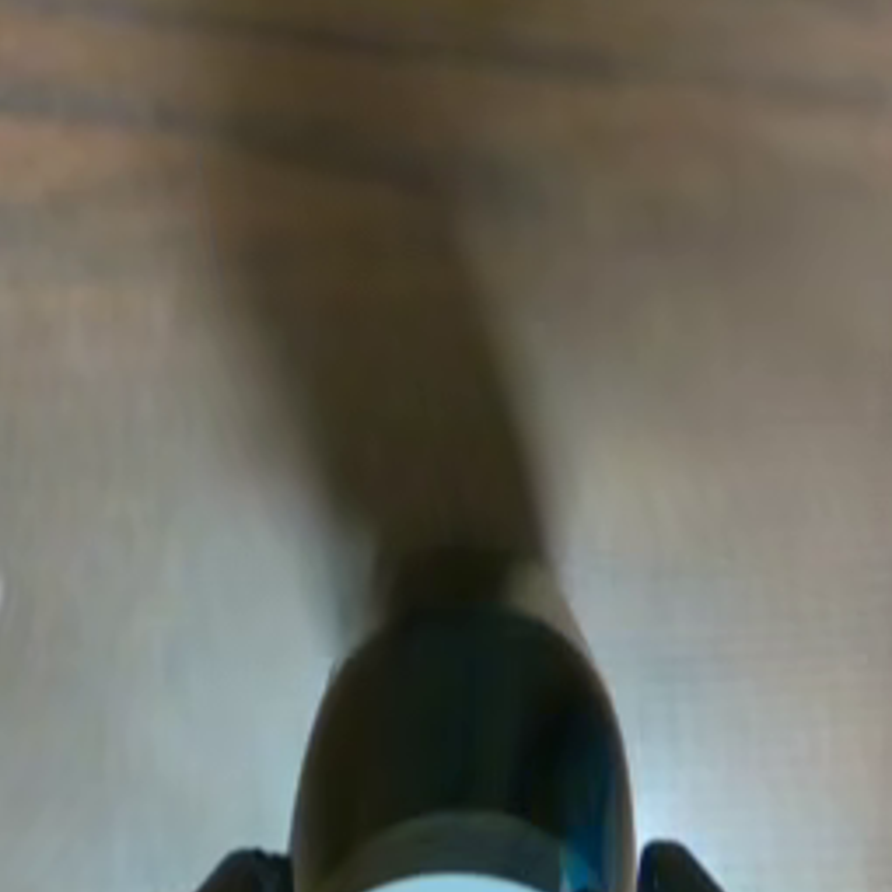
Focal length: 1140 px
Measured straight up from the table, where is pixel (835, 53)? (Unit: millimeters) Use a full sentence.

Relative to the table, the height of pixel (835, 53) is 0 mm.

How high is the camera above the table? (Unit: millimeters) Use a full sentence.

The camera is 178 mm above the table.

